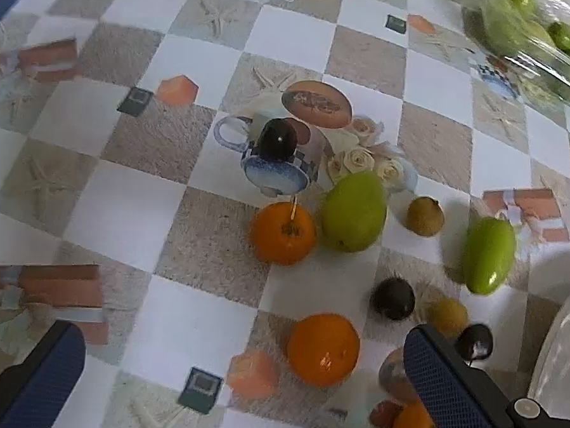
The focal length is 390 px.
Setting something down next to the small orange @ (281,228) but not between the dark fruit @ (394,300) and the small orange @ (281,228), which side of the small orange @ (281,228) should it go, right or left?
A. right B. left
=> B
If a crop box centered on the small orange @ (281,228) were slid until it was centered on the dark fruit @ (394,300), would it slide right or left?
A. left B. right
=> B
